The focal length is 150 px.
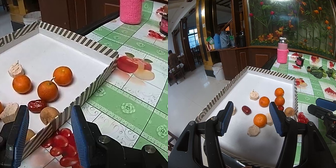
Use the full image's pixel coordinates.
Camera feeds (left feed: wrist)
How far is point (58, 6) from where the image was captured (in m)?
1.41

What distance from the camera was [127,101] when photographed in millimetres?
247

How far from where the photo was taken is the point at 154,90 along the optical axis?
0.26m

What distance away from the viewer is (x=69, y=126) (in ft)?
0.69

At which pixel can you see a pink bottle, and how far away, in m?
[130, 3], 0.427 m

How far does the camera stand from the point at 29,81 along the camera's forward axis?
0.783 feet

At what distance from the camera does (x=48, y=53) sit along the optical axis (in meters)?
0.32

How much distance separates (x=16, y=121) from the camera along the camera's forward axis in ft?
0.30

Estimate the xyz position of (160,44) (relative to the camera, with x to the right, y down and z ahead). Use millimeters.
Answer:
(219, -101, 384)

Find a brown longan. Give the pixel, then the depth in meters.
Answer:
(47, 115), 0.192 meters

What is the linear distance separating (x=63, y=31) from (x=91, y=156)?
0.30 meters

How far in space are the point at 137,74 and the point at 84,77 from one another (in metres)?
0.11

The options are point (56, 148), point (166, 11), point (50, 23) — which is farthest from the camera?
point (50, 23)

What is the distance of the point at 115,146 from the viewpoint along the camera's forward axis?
7.8 cm

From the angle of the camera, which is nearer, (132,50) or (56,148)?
(56,148)

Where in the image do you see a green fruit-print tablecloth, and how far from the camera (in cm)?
[159,93], 25.6 cm

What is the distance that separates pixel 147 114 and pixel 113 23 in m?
0.35

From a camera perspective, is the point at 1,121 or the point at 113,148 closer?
the point at 113,148

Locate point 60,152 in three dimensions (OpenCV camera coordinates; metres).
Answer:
(-0.026, 0.087, 0.181)

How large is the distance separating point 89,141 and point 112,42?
33.8 centimetres
